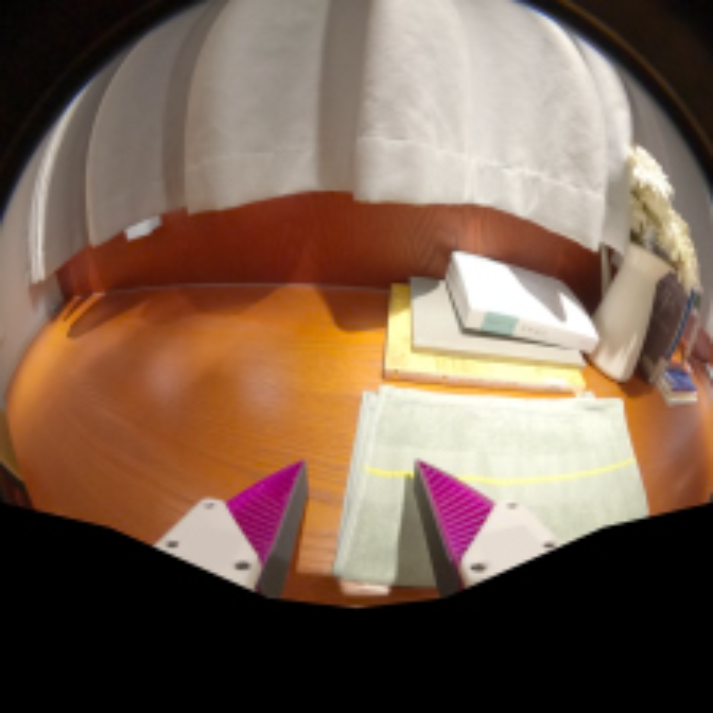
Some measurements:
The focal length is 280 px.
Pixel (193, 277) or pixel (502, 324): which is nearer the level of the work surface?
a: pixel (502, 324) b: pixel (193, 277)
b
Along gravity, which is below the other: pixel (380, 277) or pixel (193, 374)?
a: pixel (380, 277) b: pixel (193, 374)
b
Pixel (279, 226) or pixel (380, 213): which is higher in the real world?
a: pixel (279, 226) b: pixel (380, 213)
b
